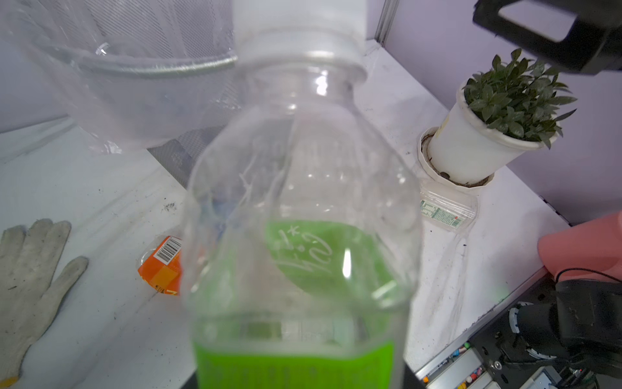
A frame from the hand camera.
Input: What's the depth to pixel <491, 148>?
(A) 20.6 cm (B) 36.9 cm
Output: (B) 36.9 cm
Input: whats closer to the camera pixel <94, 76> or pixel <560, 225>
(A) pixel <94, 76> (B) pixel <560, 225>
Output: (A) pixel <94, 76>
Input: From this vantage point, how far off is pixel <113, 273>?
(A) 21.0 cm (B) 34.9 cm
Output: (B) 34.9 cm
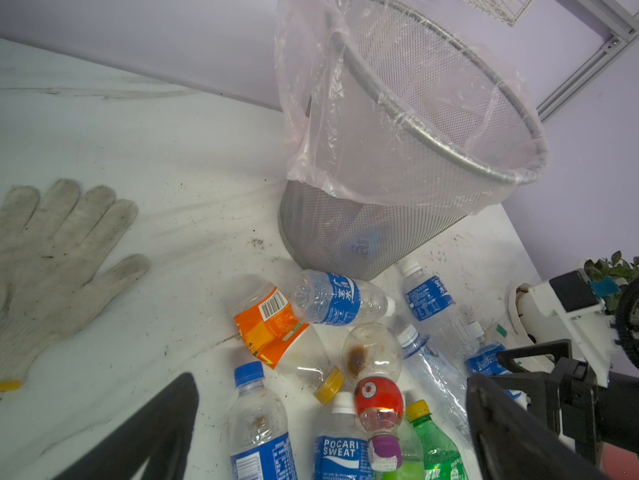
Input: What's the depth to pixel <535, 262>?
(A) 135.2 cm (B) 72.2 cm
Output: (B) 72.2 cm
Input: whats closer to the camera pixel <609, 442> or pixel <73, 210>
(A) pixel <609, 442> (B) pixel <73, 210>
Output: (A) pixel <609, 442>
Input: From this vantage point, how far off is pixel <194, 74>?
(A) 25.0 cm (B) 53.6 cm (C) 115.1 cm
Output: (B) 53.6 cm
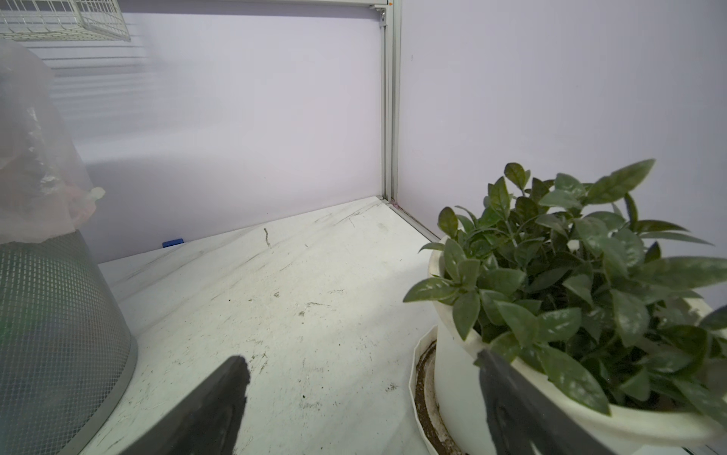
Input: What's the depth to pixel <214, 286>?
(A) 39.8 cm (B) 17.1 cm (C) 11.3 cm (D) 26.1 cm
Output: (A) 39.8 cm
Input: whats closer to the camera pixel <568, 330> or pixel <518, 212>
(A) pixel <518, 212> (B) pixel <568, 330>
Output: (B) pixel <568, 330>
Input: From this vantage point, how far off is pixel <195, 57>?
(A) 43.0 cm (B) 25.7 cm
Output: (A) 43.0 cm
